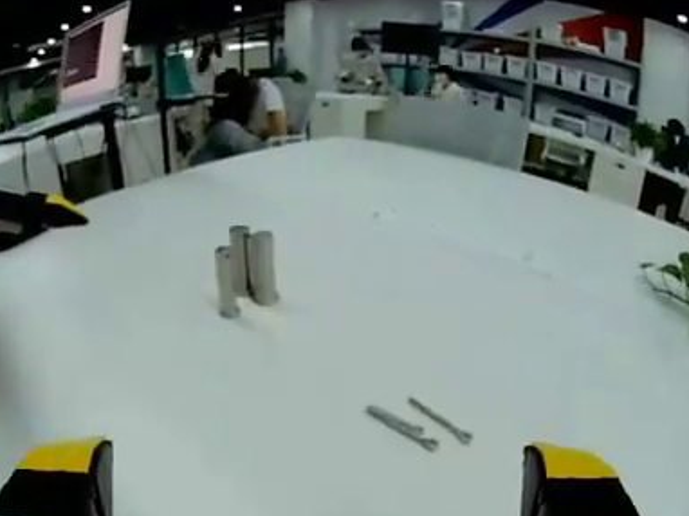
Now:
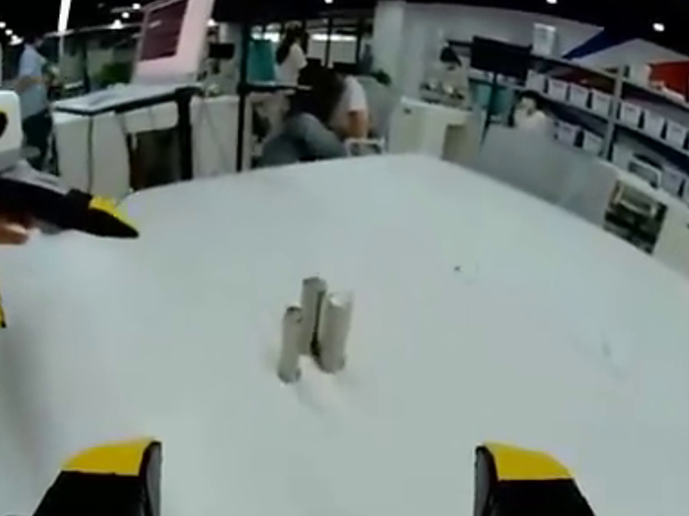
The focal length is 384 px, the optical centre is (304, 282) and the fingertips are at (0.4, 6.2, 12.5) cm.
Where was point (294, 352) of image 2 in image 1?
[231, 293]
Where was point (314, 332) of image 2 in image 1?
[247, 277]
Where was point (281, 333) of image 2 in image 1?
[216, 277]
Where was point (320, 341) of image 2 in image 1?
[253, 284]
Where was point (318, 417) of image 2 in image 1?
[259, 339]
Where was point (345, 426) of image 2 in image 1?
[284, 342]
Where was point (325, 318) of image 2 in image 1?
[252, 254]
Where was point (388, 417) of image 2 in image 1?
[323, 331]
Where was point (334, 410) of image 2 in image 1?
[272, 332]
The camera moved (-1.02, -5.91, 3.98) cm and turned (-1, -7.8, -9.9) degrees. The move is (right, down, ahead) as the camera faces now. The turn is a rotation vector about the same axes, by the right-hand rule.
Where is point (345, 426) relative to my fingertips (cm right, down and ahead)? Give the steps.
Match in image 1: (284, 342)
Lens distortion: too large to triangulate
Estimated depth ≈ 25.5 cm
Right of the camera ≈ 2.9 cm
Down from the camera ≈ 10.1 cm
Offset = (right, down, depth) - fingertips = (2.9, 10.1, 25.5) - (0.4, 6.2, 12.5) = (2.5, 3.9, 13.0) cm
Is that point where the fingertips would close? no
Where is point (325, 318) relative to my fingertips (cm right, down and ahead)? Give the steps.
Match in image 1: (252, 254)
Lens distortion: small
With the camera's turn undone = (252, 254) rotated by (1, 7.8, 9.9) degrees = (310, 244)
Shift in y = 244 - 318 = -74 px
Pixels from centre = 244 - 282 = -38 px
Depth = (focal length × move down - pixels from centre × move ahead) / shift = (384 × (-5.91) - (-38) × 3.98) / (-74) = (-2269.44 - (-151.24)) / (-74) = -2118.2 / (-74) = 28.6 cm
Right of the camera = (x - centre x) × depth / focal length = (325 - 304) × 28.6 / 384 = 1.6 cm
Down from the camera = (y - centre y) × depth / focal length = (318 - 282) × 28.6 / 384 = 2.7 cm
Offset = (right, down, depth) - fingertips = (1.6, 2.7, 28.6) - (0.4, 6.2, 12.5) = (1.2, -3.5, 16.1) cm
Is that point where the fingertips would close? no
